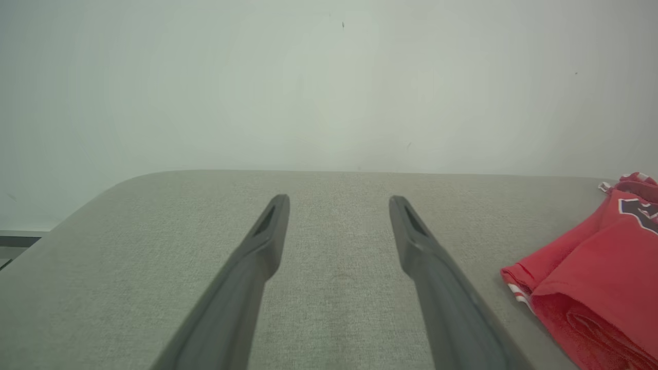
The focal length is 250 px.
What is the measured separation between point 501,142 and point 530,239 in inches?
17.42

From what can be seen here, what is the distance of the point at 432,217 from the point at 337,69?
0.383 m

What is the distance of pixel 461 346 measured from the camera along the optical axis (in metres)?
0.060

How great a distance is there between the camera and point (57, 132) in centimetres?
55.4

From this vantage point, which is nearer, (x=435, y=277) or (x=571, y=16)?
(x=435, y=277)

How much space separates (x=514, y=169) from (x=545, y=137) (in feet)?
0.350

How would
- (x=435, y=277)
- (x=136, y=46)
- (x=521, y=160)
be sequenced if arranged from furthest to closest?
(x=521, y=160) → (x=136, y=46) → (x=435, y=277)

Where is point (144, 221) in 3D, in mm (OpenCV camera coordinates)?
(-232, 34, 305)

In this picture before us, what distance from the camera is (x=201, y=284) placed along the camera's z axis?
0.225 metres

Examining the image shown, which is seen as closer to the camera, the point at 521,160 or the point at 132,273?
the point at 132,273

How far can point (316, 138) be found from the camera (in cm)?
60.1

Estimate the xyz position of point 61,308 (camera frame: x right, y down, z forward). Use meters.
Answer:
(-0.235, 0.100, 0.202)

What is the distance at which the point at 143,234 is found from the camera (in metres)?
0.284

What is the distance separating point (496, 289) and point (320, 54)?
0.510m

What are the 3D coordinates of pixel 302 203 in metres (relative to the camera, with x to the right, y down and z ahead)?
(-0.037, 0.011, 0.342)

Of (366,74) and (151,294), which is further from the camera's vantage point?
(366,74)

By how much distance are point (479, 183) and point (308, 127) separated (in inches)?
14.81

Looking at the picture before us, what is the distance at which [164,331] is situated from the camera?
0.618ft

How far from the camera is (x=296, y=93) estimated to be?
54.9cm

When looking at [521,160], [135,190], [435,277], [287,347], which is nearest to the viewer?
[435,277]

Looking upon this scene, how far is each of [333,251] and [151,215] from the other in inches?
9.65

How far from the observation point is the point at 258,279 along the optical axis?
78 mm

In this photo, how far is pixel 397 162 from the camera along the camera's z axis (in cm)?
64.6
